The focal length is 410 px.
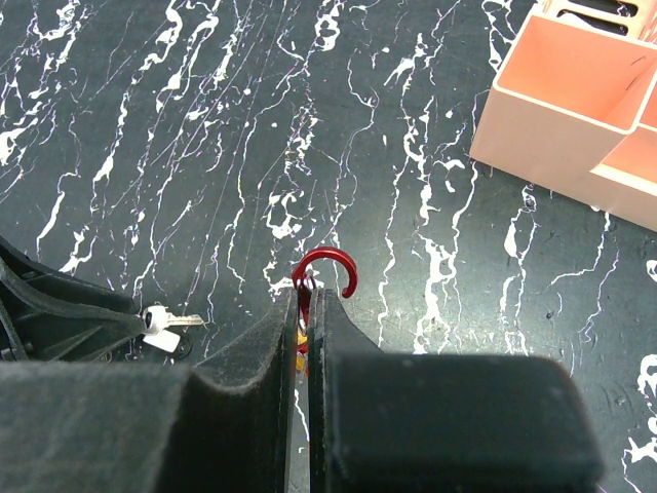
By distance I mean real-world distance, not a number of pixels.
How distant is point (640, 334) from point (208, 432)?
13.00 inches

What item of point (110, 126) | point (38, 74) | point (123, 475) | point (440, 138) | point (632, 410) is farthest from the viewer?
point (38, 74)

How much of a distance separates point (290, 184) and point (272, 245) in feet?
0.19

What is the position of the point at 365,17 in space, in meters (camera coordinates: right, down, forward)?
(0.036, -0.225, 0.388)

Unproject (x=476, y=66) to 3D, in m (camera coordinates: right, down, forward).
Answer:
(0.131, -0.163, 0.356)

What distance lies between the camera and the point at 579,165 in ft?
0.90

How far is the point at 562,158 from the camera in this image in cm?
27.6

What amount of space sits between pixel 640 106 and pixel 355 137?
0.655ft

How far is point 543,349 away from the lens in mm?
284

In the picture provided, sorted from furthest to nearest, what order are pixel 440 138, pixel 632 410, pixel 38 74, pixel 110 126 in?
pixel 38 74
pixel 110 126
pixel 440 138
pixel 632 410

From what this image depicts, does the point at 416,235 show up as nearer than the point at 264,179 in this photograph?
Yes

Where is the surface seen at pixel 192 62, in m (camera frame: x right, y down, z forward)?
(-0.138, -0.190, 0.405)

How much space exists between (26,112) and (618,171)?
21.89 inches

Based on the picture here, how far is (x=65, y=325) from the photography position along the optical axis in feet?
0.86

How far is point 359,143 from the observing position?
0.35 m

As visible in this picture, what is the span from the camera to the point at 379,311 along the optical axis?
0.31m

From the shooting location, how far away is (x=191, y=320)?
12.91 inches

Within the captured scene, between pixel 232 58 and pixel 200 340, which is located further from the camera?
pixel 232 58

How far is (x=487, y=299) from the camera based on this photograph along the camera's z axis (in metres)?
0.30

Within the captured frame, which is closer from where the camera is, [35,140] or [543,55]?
[543,55]

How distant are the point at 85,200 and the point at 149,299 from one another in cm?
12.3

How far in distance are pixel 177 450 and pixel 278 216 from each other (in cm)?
31.3

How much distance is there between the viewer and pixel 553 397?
0.125 ft
